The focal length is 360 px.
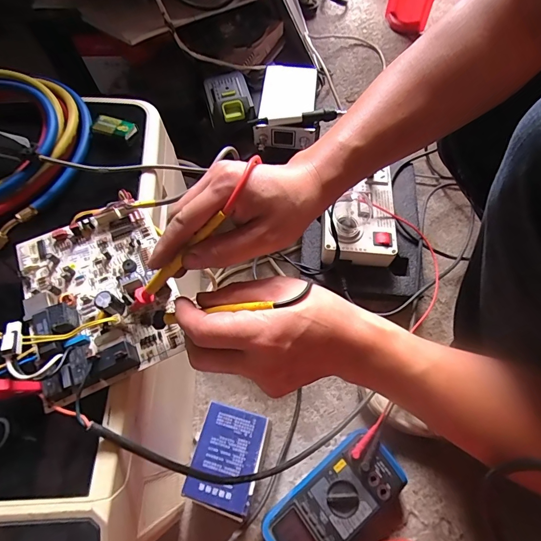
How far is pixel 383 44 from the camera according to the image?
91.3 centimetres

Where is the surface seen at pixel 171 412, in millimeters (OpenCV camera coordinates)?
(-147, 210, 558)

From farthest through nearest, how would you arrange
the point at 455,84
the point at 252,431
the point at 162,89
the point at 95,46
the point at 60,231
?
the point at 95,46
the point at 162,89
the point at 252,431
the point at 60,231
the point at 455,84

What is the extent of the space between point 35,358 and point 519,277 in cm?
36.1

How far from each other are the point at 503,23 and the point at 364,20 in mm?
869

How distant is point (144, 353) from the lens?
0.31m

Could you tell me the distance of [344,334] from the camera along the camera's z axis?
260mm

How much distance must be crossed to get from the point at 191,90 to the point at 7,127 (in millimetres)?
341

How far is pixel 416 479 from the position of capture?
0.54 m

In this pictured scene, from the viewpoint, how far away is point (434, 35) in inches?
10.84

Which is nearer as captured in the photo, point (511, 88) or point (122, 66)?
point (511, 88)

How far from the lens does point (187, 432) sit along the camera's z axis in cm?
56.6

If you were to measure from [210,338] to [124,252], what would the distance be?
6.36 inches

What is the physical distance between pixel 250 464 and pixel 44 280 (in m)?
0.33

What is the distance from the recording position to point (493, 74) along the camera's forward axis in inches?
10.83

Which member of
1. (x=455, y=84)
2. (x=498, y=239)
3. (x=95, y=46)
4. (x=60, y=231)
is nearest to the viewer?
(x=498, y=239)

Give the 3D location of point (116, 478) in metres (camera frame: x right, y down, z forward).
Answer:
(-0.118, 0.160, 0.295)

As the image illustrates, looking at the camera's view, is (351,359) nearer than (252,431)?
Yes

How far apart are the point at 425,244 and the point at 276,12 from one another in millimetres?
596

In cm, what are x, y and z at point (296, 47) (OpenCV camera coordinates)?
(5.4, -46.8, 73.6)

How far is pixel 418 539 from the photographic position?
50.8 centimetres

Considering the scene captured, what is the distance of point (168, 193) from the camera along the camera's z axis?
0.44 m
